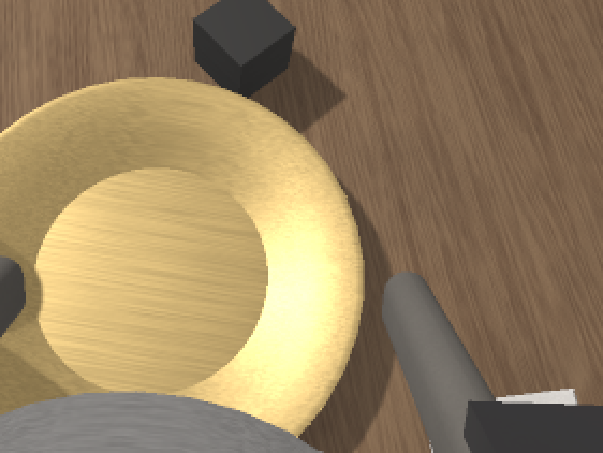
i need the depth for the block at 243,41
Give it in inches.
roughly 10.6 in
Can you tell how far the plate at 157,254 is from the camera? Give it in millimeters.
roughly 263 mm
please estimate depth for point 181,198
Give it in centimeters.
roughly 27.3 cm
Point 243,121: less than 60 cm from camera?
yes
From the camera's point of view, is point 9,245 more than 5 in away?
yes
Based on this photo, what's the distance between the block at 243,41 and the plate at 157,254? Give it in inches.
roughly 4.0 in
